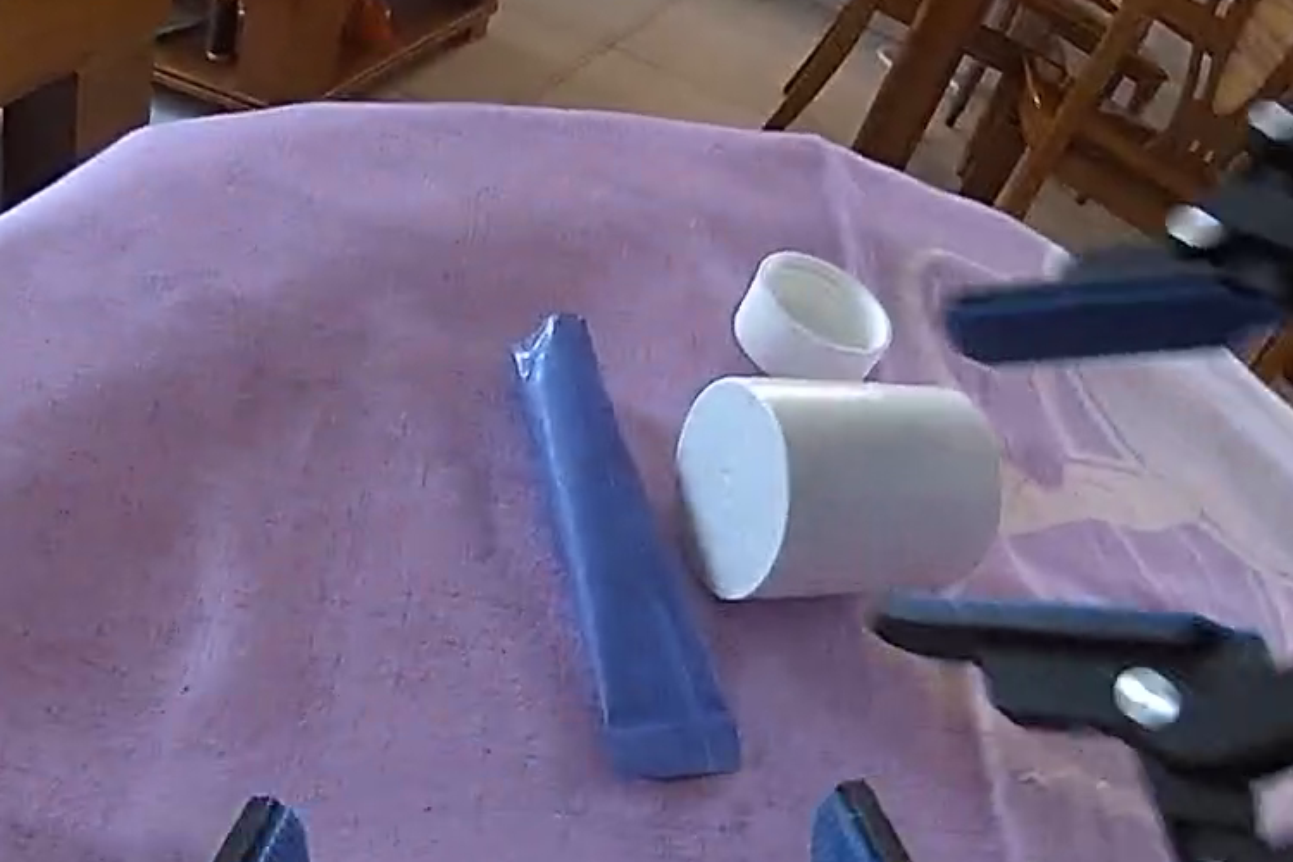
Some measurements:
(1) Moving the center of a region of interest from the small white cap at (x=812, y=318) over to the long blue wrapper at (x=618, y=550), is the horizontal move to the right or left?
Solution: Left
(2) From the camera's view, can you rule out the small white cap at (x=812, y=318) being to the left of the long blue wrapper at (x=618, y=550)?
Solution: Yes
